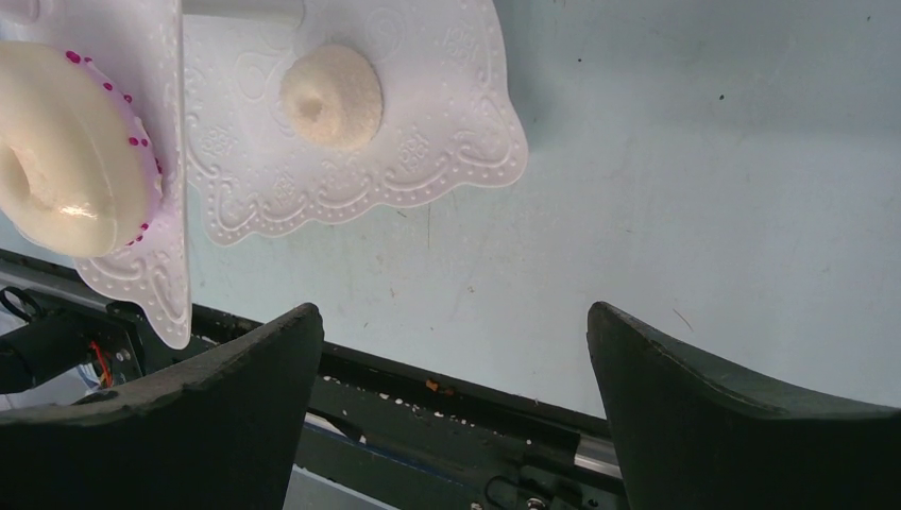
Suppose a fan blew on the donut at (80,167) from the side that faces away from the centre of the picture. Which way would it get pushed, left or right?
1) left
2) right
2
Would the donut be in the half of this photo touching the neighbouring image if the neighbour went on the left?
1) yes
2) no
1
